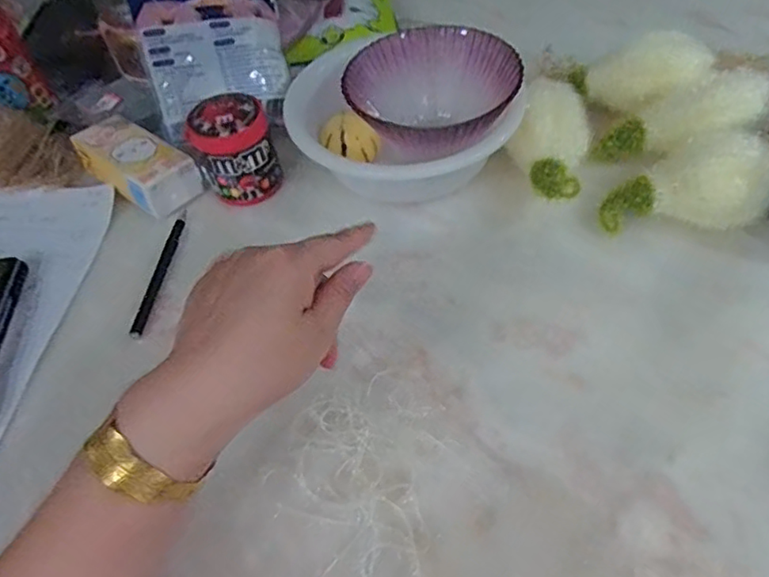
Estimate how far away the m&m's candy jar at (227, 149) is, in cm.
51.3
